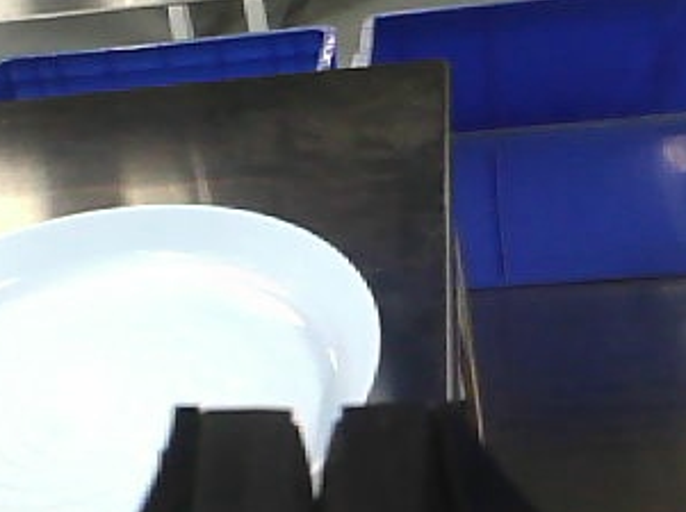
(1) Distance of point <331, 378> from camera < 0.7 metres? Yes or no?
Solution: Yes
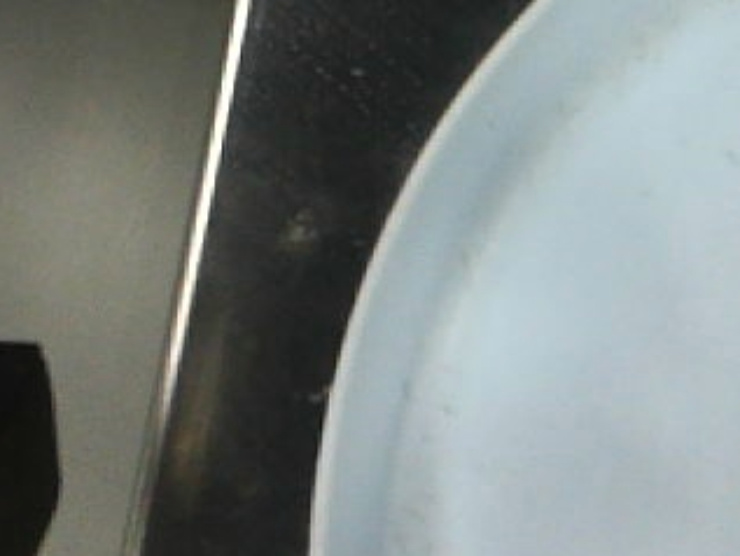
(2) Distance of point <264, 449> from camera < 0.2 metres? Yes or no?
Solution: Yes
